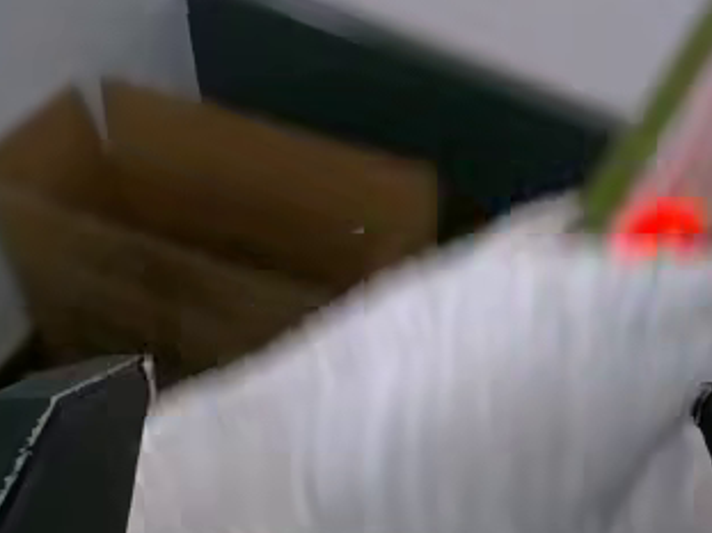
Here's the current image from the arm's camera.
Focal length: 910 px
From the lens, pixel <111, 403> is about 9 cm away.
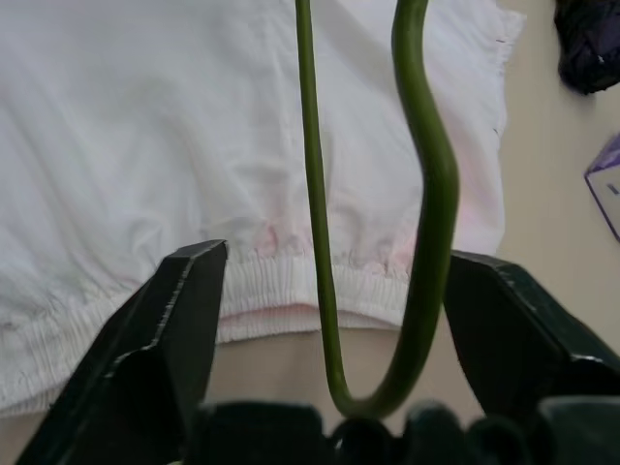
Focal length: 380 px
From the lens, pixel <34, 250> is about 15 cm away.
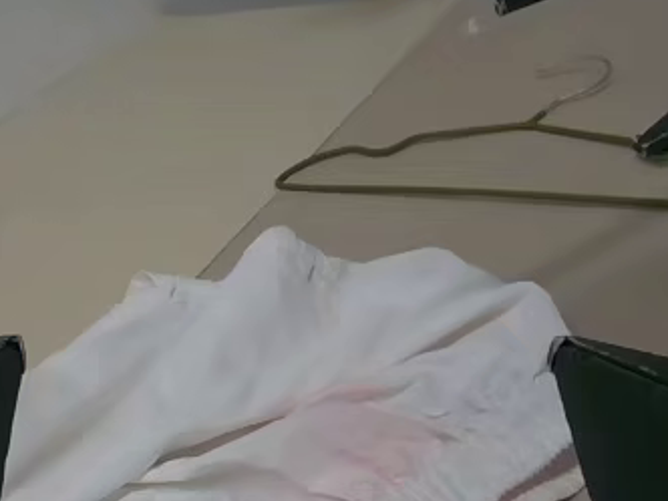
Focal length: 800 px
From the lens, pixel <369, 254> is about 43 cm away.
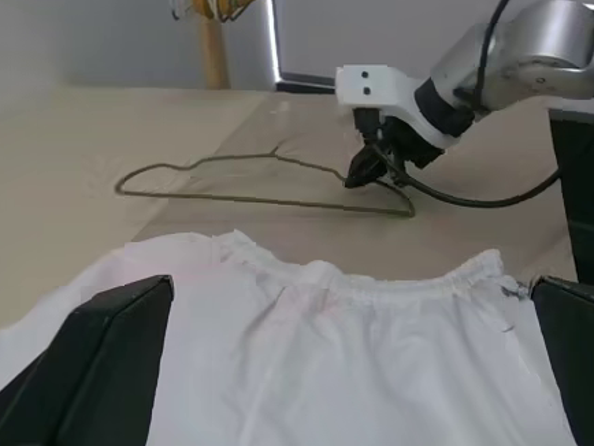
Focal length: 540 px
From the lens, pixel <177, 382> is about 33 cm away.
